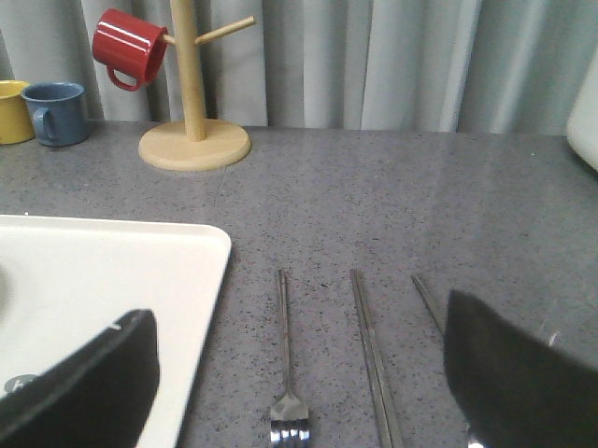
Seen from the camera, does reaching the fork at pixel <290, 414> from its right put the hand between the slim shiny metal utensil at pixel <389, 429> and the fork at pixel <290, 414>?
yes
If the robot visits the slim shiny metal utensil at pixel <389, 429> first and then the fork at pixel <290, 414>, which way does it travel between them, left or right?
left
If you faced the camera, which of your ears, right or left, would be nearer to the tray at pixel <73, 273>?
right
